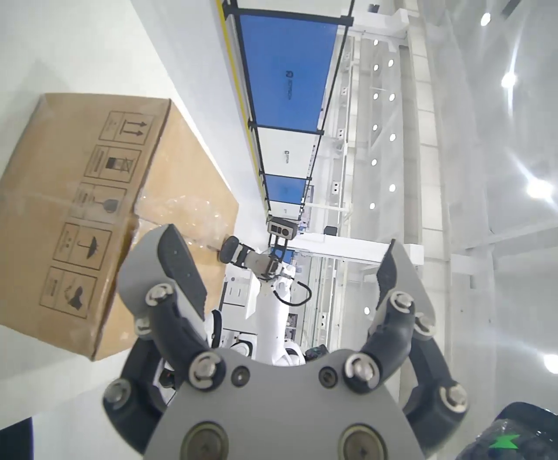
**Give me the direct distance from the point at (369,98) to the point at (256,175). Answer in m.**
5.14

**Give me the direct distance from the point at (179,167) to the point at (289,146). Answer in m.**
3.44

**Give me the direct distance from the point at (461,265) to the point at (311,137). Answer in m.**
3.99

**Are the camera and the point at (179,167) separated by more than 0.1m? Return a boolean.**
true

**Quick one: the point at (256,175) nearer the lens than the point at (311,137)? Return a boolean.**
false

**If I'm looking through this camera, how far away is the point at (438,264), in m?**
4.32

